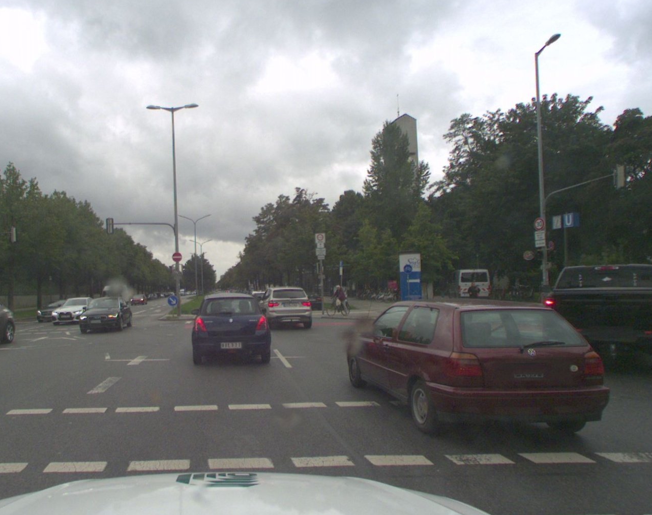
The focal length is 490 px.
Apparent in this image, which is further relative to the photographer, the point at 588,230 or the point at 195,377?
the point at 588,230

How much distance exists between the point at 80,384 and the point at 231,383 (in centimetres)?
264

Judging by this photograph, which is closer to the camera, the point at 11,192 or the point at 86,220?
the point at 11,192

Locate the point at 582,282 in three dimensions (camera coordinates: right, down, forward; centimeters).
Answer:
(507, 57, 1176)

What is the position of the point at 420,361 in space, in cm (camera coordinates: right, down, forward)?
(93, 110, 559)

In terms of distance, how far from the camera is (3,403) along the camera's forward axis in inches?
232

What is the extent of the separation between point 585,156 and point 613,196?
15.5ft

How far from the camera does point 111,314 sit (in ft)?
59.2

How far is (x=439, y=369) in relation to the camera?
518 cm

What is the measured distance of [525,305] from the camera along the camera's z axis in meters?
5.33

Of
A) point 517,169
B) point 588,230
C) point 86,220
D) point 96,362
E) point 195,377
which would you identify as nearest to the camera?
point 195,377

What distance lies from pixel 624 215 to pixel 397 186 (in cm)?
2854

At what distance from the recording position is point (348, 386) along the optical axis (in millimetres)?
7899

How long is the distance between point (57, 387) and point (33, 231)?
3614 centimetres

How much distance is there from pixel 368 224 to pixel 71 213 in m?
31.6

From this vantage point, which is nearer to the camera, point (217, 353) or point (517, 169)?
point (217, 353)

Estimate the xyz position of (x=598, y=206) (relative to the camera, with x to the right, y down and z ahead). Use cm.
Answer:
(1702, -318, 3780)

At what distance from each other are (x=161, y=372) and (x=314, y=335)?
8.02 m

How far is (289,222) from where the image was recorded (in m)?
51.8

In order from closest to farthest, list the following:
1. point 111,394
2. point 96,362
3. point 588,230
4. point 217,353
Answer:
1. point 111,394
2. point 217,353
3. point 96,362
4. point 588,230

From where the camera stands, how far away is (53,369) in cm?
900

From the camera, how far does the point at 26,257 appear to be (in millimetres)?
37846

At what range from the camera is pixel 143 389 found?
725cm
